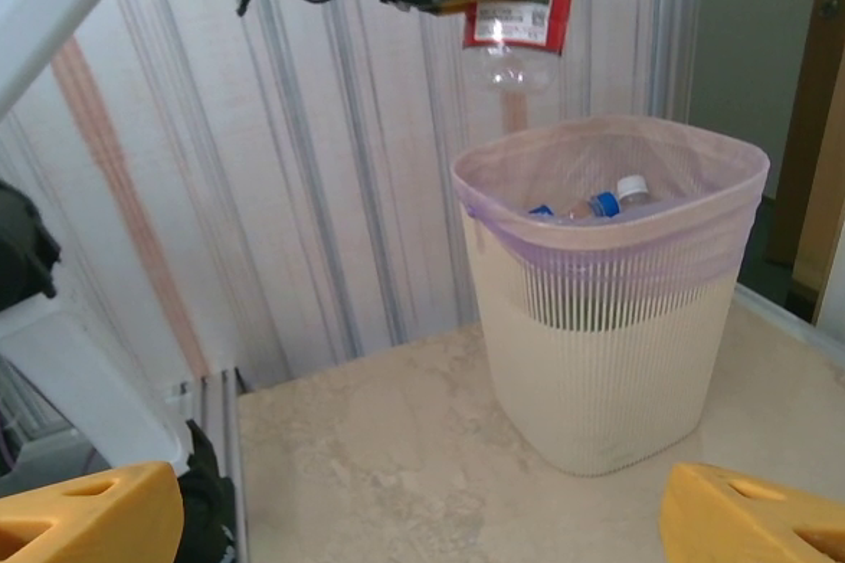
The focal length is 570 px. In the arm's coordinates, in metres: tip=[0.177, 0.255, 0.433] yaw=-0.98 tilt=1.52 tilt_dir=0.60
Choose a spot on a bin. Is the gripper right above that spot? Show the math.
Bin: at (602, 310)
Spot straight below the gripper: below the image
Error right in the image ≈ 0.127 m
Error up in the image ≈ 0.335 m
Image right, in the arm's axes = (cos(yaw), sin(yaw)) = (cos(-0.98), sin(-0.98)) = (0.557, -0.830)
Image up, in the arm's axes = (-sin(yaw), cos(yaw)) = (0.830, 0.557)
Move = error right · image right + error up · image up = 0.127 · (0.557, -0.830) + 0.335 · (0.830, 0.557) = (0.349, 0.081) m
Target = tip + move = (0.177, 0.255) + (0.349, 0.081) = (0.526, 0.336) m
Distance to move = √(0.349² + 0.081²) = 0.358 m
Lined up (within 0.02 m)? 0.358 ≥ 0.02, so no
